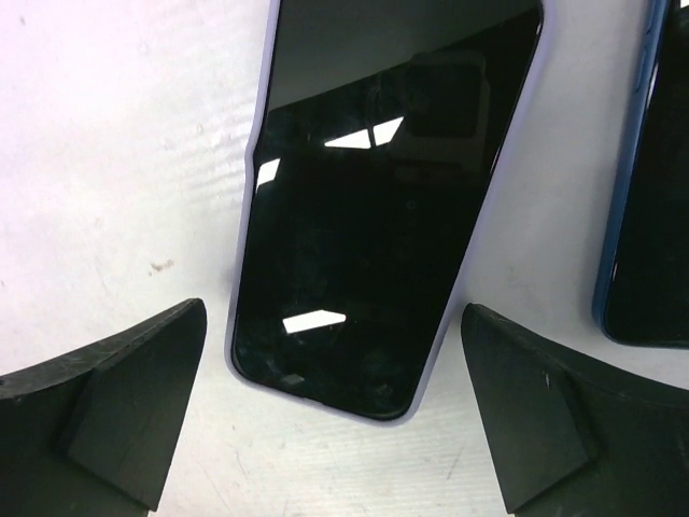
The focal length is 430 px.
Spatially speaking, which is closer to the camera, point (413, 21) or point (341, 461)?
point (413, 21)

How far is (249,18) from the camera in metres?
0.126

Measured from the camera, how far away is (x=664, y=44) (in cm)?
10.9

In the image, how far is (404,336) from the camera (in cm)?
14.1

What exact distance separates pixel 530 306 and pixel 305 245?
0.260ft

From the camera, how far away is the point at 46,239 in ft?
0.541

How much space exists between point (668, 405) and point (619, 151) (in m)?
0.090

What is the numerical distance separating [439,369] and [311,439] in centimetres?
6.5

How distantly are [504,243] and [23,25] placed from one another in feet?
0.567

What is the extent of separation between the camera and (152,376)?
10.6 centimetres

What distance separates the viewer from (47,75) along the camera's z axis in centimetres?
14.2

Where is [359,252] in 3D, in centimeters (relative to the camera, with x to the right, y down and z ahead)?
(0.5, -0.1, 13.4)

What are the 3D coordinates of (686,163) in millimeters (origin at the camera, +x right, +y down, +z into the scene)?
(96, -26, 117)

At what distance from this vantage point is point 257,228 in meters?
0.137

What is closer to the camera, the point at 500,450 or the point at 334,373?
the point at 500,450

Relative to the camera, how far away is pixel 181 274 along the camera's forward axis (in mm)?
161

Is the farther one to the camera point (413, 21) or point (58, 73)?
point (58, 73)
